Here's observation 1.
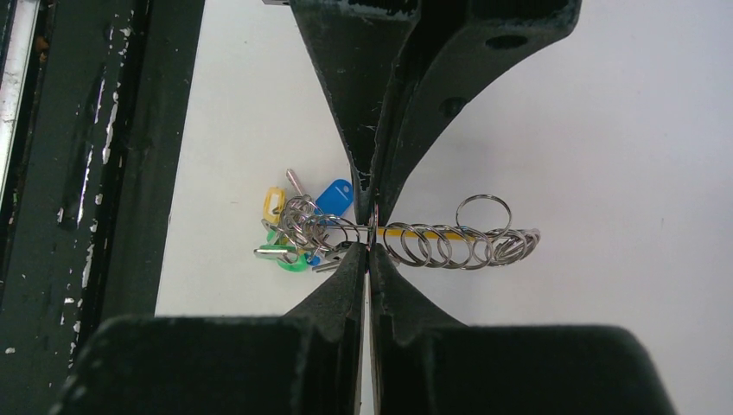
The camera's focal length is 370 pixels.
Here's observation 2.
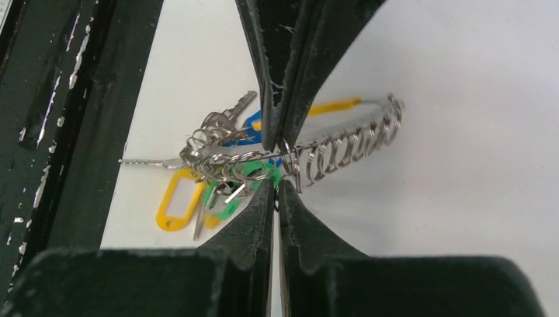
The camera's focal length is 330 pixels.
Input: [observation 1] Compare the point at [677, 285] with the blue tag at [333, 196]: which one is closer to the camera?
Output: The blue tag at [333, 196].
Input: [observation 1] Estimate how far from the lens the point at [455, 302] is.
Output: 33 centimetres.
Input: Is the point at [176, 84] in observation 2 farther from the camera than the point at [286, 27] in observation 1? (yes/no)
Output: No.
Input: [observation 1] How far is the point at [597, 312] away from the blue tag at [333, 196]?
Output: 32 centimetres.
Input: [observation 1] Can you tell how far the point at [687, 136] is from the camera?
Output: 46 centimetres.
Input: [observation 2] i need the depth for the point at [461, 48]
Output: 34 centimetres.
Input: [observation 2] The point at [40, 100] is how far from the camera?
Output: 21 centimetres.
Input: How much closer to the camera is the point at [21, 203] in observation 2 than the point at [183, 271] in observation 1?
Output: 5 centimetres.
